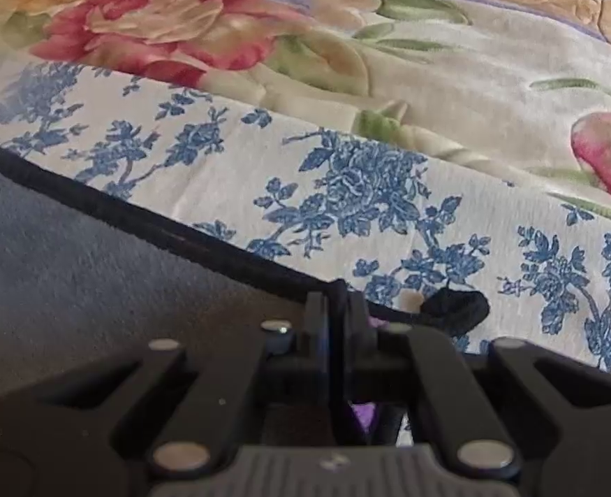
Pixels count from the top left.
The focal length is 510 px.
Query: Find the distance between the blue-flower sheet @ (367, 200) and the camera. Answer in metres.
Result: Maybe 0.243 m.
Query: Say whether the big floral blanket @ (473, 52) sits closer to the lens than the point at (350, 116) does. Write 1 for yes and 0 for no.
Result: 0
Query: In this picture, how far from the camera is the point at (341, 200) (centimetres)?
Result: Maybe 24.2 cm.
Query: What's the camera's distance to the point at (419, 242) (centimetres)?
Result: Roughly 22.6 cm.
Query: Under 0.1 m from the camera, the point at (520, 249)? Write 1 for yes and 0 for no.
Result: 0
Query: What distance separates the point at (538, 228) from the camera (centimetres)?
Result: Estimated at 23.2 cm.
